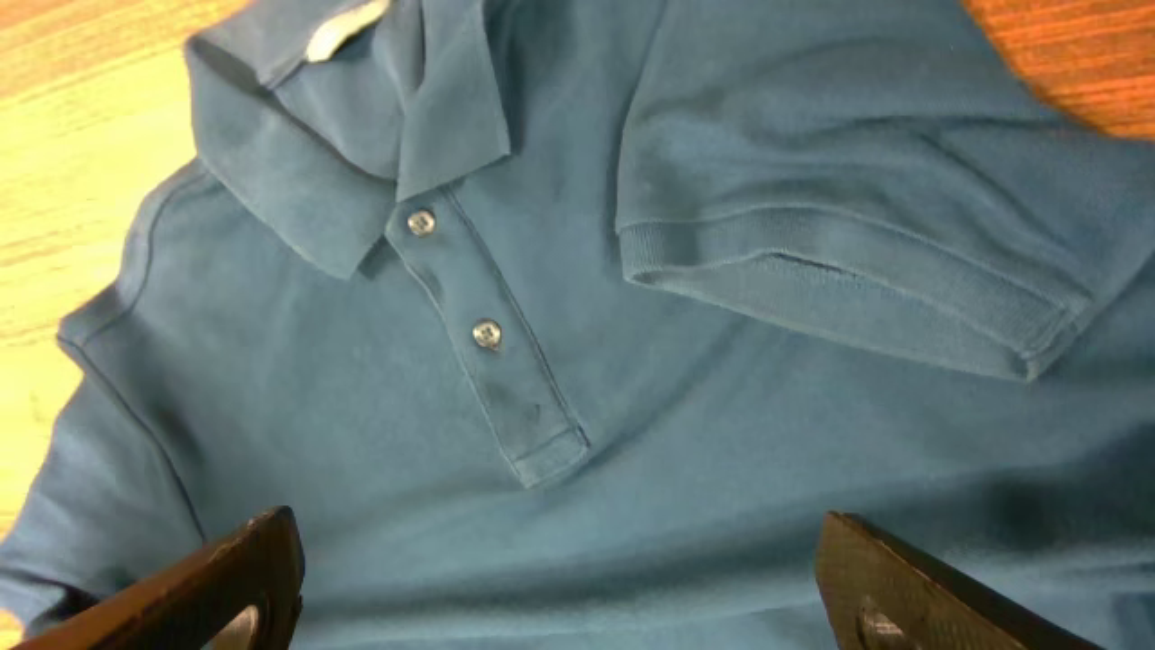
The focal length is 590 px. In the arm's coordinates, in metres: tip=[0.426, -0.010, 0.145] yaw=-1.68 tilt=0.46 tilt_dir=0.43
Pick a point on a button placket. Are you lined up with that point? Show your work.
Button placket: at (488, 334)
Where the gripper would land: (666, 392)
Error right in the image: about -0.081 m
Error up in the image: about 0.023 m
Image right, in the arm's axes = (cos(yaw), sin(yaw)) = (cos(-1.68), sin(-1.68)) = (-0.109, -0.994)
Image up, in the arm's axes = (-sin(yaw), cos(yaw)) = (0.994, -0.109)
Move = error right * image right + error up * image up = -0.081 * (-0.109, -0.994) + 0.023 * (0.994, -0.109) = (0.032, 0.078) m
Target = tip + move = (0.426, -0.010) + (0.032, 0.078) = (0.458, 0.068) m
Distance to move = sqrt(0.032^2 + 0.078^2) = 0.084 m
Lined up (within 0.02 m)? 0.084 >= 0.02, so no
